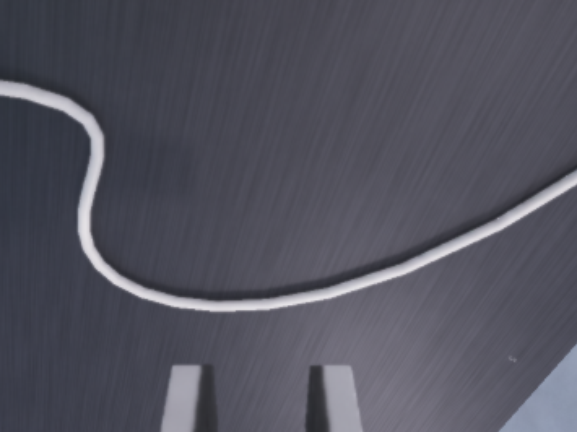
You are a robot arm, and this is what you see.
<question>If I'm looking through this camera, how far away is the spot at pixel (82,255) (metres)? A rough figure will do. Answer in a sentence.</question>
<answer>The depth of the spot at pixel (82,255) is 0.20 metres.</answer>
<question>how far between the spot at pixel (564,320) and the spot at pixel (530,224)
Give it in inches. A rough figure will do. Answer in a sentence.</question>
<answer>A straight line from the spot at pixel (564,320) to the spot at pixel (530,224) would be 2 inches long.</answer>
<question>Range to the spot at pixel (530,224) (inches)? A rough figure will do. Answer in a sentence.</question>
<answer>Looking through the camera, the spot at pixel (530,224) is about 8 inches away.</answer>
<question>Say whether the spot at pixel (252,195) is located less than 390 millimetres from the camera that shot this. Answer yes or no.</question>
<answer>Yes.</answer>
